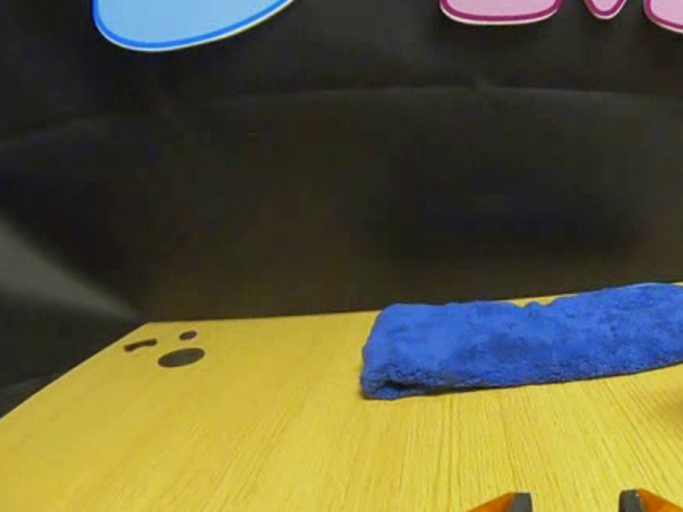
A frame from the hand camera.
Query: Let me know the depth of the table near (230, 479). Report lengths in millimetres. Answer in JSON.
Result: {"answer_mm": 295}
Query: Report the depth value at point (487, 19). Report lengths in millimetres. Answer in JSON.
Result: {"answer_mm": 443}
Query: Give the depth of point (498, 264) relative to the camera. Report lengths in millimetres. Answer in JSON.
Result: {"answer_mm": 543}
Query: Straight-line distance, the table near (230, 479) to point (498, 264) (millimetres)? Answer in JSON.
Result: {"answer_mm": 387}
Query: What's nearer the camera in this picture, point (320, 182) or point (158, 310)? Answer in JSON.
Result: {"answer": "point (320, 182)"}
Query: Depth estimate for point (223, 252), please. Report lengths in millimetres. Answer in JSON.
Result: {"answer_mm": 590}
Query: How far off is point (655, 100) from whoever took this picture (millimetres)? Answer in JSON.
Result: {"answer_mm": 442}
